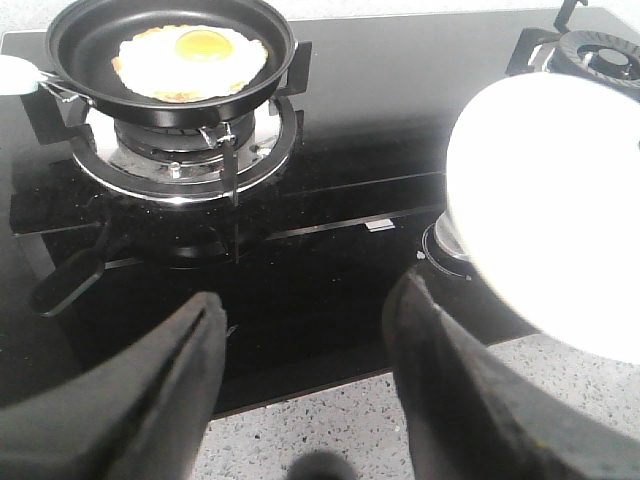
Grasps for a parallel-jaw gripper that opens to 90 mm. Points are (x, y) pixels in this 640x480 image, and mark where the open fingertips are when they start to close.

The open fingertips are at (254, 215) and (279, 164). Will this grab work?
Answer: No

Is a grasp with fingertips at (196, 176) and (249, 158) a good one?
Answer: Yes

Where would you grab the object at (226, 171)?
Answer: [[209, 183], [247, 162]]

